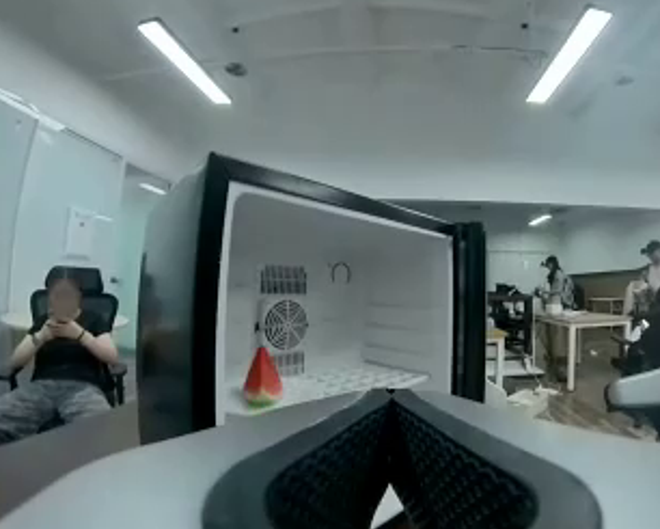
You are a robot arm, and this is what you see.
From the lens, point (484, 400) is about 19.3 inches away.
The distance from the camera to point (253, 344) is 20.6 inches.
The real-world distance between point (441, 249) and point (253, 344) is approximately 13.5 inches.
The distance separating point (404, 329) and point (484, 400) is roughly 7.3 inches.
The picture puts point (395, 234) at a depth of 18.6 inches.
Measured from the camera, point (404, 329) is 22.8 inches away.
